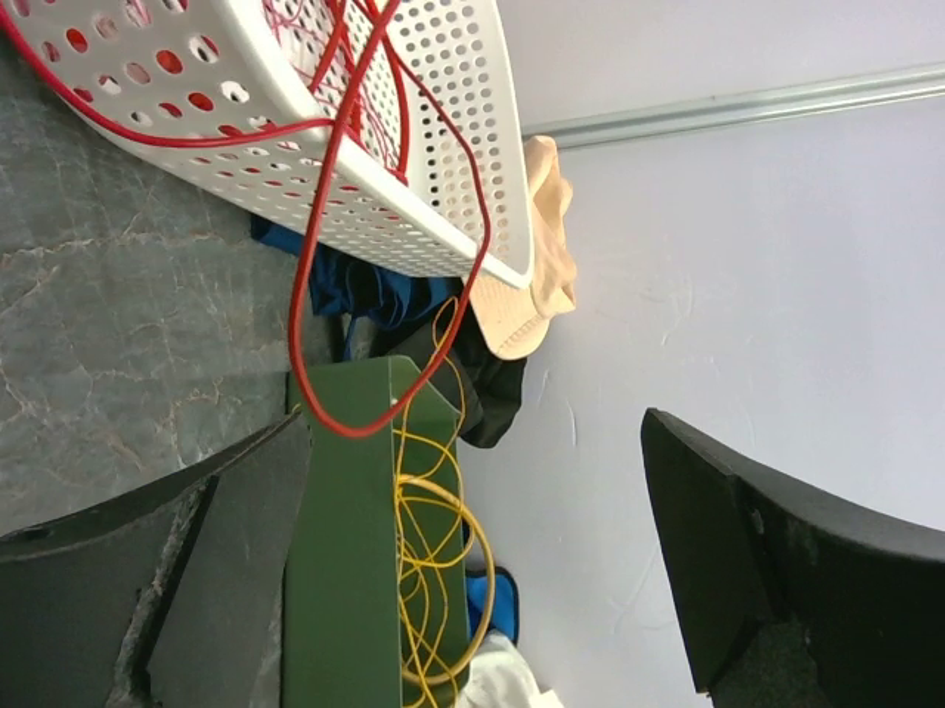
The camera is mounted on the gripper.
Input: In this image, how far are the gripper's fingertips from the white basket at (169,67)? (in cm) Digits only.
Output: 12.2
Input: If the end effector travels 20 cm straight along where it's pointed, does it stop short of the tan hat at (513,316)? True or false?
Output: true
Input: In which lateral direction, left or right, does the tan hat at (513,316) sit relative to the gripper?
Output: right
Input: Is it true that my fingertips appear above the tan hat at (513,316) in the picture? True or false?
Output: false
